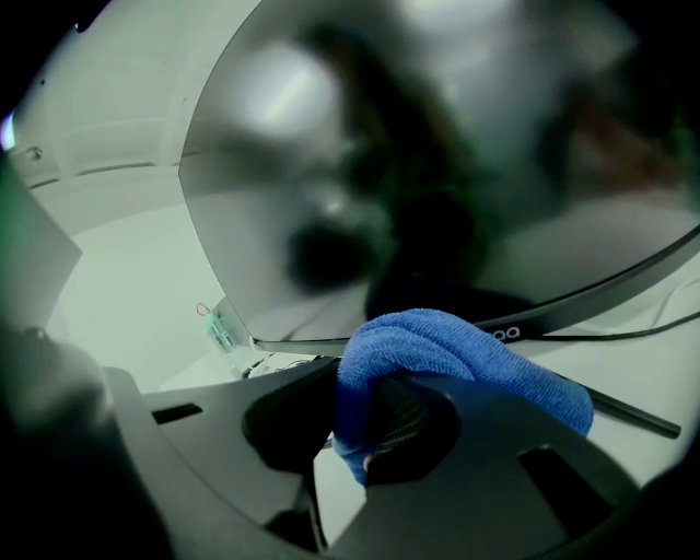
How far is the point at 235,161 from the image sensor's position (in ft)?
0.339

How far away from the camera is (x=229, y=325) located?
27.75 inches

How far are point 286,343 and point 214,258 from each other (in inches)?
5.94

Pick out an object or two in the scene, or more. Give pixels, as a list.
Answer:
- cloth (438, 350)

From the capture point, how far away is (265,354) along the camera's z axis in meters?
0.521

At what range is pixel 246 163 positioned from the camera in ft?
0.329

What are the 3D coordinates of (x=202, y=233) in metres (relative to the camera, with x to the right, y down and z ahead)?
(-0.209, -0.062, 0.176)

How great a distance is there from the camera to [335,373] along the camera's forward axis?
85 millimetres

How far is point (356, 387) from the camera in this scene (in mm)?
78

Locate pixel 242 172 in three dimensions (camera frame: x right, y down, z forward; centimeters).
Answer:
(-9.2, -8.7, 10.6)

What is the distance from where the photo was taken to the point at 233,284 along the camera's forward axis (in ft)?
0.618

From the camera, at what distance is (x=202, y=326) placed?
685 millimetres

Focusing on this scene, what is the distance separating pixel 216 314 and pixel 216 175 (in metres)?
0.935
